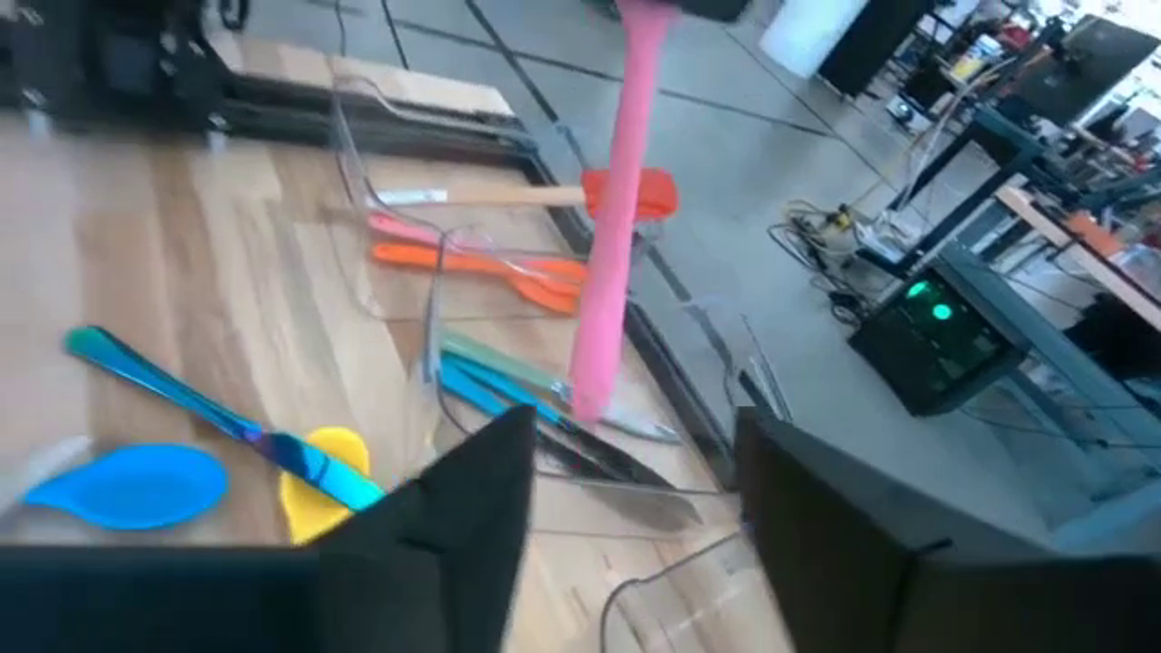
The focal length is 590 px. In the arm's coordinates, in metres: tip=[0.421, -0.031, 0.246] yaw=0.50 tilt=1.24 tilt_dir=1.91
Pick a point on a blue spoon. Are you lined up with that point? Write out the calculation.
Blue spoon: pixel (147, 487)
Where the gripper would land, going straight down: below the image
Error right in the image ≈ -0.131 m
Error up in the image ≈ 0.093 m
Image right, in the arm's axes = (cos(yaw), sin(yaw)) = (cos(0.50), sin(0.50)) = (0.878, 0.479)
Image up, in the arm's axes = (-sin(yaw), cos(yaw)) = (-0.479, 0.878)
Move = error right * image right + error up * image up = -0.131 * (0.878, 0.479) + 0.093 * (-0.479, 0.878) = (-0.160, 0.019) m
Goal = tip + move = (0.421, -0.031) + (-0.160, 0.019) = (0.261, -0.012) m
Length of the move = sqrt((-0.160)^2 + 0.019^2) = 0.161 m
Lined up (within 0.02 m)? 0.161 >= 0.02, so no
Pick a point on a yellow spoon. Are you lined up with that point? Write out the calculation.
Yellow spoon: pixel (312, 510)
Where the gripper would land, going straight down: below the image
Error right in the image ≈ -0.055 m
Error up in the image ≈ 0.102 m
Image right, in the arm's axes = (cos(yaw), sin(yaw)) = (cos(0.50), sin(0.50)) = (0.878, 0.479)
Image up, in the arm's axes = (-sin(yaw), cos(yaw)) = (-0.479, 0.878)
Move = error right * image right + error up * image up = -0.055 * (0.878, 0.479) + 0.102 * (-0.479, 0.878) = (-0.097, 0.063) m
Goal = tip + move = (0.421, -0.031) + (-0.097, 0.063) = (0.324, 0.032) m
Length of the move = sqrt((-0.097)^2 + 0.063^2) = 0.116 m
Lined up (within 0.02 m)? 0.116 >= 0.02, so no
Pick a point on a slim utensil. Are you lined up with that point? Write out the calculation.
Slim utensil: pixel (95, 345)
Where the gripper would land, going straight down: below the image
Error right in the image ≈ -0.194 m
Error up in the image ≈ 0.166 m
Image right, in the arm's axes = (cos(yaw), sin(yaw)) = (cos(0.50), sin(0.50)) = (0.878, 0.479)
Image up, in the arm's axes = (-sin(yaw), cos(yaw)) = (-0.479, 0.878)
Move = error right * image right + error up * image up = -0.194 * (0.878, 0.479) + 0.166 * (-0.479, 0.878) = (-0.250, 0.053) m
Goal = tip + move = (0.421, -0.031) + (-0.250, 0.053) = (0.171, 0.022) m
Length of the move = sqrt((-0.250)^2 + 0.053^2) = 0.256 m
Lined up (within 0.02 m)? 0.256 >= 0.02, so no
